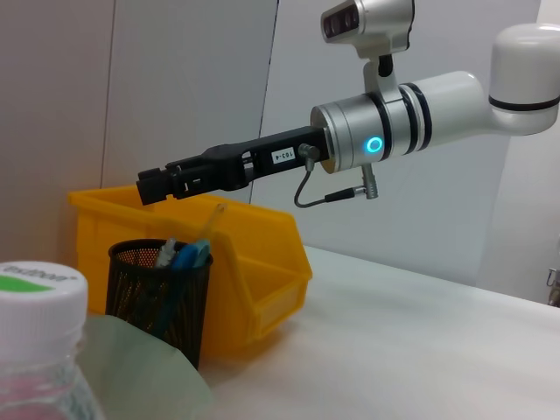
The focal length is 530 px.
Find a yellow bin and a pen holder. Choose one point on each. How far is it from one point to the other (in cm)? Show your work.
Yellow bin: pixel (261, 270), depth ≈ 58.3 cm
Pen holder: pixel (162, 301), depth ≈ 40.4 cm
Gap in the image plane ≈ 7.0 cm
Depth gap = 58.3 − 40.4 = 17.9 cm
Total distance = √(gap in the image plane² + depth gap²) = √(7.0² + 17.9²) = 19.2 cm
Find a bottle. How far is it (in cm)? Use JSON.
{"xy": [44, 295], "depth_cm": 14.1}
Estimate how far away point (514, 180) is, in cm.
225.2
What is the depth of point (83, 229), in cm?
52.6
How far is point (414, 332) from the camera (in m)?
0.614
